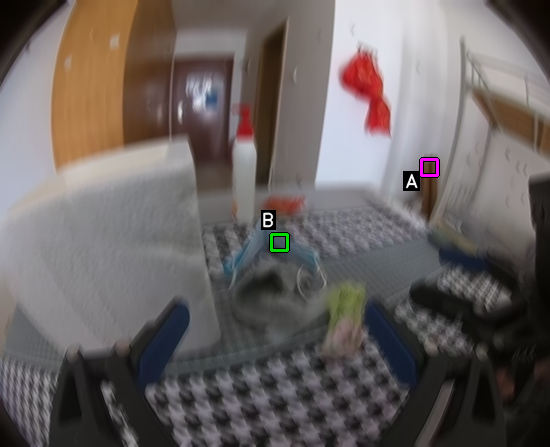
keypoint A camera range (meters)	1.776
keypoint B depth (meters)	0.295
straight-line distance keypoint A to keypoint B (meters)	2.366
